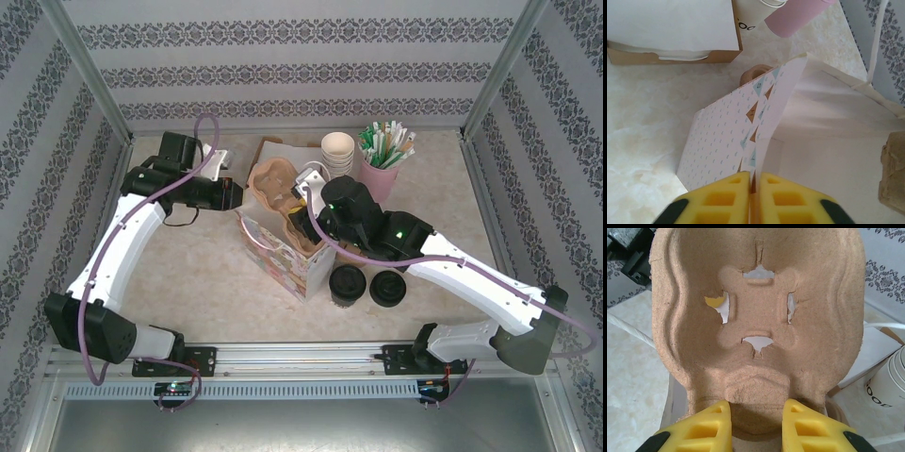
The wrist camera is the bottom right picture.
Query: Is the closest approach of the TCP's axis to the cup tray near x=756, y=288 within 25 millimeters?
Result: No.
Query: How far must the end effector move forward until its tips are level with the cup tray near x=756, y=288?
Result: 6.2 centimeters.
